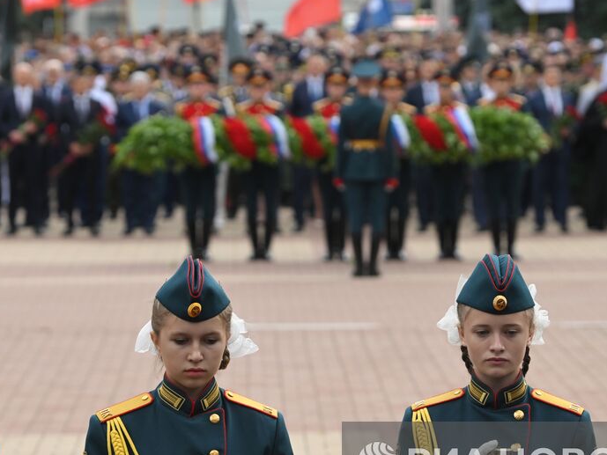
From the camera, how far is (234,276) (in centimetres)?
1907

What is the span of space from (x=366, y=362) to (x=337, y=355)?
427 mm

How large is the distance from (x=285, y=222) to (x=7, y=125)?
4.29 metres

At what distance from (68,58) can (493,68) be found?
14.3 m

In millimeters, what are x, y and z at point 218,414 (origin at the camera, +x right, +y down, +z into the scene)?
(-217, 482, 4812)

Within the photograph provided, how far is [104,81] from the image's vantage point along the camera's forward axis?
26479mm

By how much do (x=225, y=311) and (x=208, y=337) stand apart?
0.09 meters

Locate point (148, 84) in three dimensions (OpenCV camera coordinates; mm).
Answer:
(-2019, -1860, 24386)

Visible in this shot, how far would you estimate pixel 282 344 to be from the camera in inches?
566

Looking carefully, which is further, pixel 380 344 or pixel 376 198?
pixel 376 198

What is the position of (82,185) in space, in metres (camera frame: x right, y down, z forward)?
(-2.84, -0.54, 24.11)

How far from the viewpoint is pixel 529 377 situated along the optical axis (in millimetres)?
12687

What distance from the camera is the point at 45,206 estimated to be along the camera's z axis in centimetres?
2404

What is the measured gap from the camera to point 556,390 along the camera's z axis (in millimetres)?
12036

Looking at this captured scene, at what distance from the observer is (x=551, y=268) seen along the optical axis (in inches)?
776

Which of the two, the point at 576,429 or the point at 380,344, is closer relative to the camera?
the point at 576,429

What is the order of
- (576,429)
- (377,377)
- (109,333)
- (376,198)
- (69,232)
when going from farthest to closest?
(69,232)
(376,198)
(109,333)
(377,377)
(576,429)

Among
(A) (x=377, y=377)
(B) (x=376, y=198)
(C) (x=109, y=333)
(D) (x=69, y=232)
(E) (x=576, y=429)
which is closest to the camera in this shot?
(E) (x=576, y=429)

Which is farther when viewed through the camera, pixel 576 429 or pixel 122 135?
pixel 122 135

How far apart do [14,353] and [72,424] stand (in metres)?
2.97

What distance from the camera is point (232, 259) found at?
20.9m

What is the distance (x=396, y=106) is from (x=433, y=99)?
17.6 feet

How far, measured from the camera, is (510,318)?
4743 millimetres
